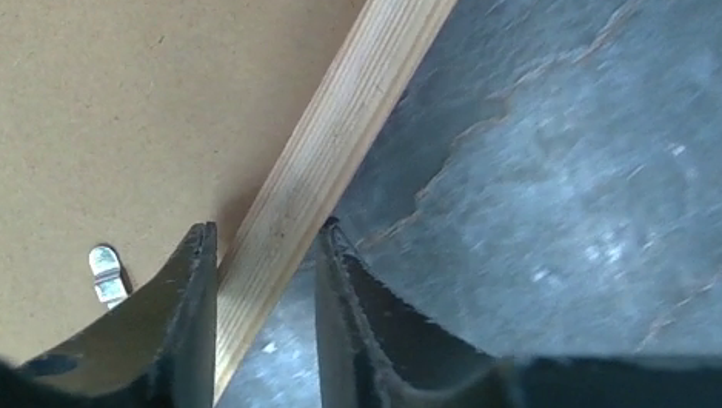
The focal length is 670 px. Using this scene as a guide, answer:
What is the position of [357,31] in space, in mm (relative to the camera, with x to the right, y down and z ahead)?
(-1, -36, 138)

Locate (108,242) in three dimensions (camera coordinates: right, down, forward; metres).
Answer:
(-0.064, 0.010, 0.162)

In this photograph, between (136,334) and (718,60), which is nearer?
(136,334)

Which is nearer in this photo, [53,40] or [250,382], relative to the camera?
[53,40]

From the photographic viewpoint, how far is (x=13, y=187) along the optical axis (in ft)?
0.521

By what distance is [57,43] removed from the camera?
14.9 cm

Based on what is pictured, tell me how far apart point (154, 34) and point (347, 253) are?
7.1 cm

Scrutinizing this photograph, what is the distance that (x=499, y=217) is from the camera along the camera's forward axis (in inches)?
6.17

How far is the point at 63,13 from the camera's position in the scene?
0.482 feet

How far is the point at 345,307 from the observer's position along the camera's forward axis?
0.097 meters

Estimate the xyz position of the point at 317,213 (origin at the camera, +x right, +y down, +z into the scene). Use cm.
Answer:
(-0.9, 0.2, 14.1)

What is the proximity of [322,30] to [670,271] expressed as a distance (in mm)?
93

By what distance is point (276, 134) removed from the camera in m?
0.155

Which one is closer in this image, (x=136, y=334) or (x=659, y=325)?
(x=136, y=334)

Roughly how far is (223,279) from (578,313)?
0.265 ft

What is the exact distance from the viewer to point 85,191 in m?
0.158

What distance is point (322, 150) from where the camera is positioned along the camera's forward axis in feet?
0.457

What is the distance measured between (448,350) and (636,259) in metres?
0.089

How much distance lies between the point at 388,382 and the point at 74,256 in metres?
0.123

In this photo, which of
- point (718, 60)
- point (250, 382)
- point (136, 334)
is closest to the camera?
point (136, 334)

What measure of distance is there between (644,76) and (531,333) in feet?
0.204

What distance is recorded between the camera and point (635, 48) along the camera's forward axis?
0.476 feet

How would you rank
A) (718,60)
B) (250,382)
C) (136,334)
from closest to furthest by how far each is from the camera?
(136,334) → (718,60) → (250,382)
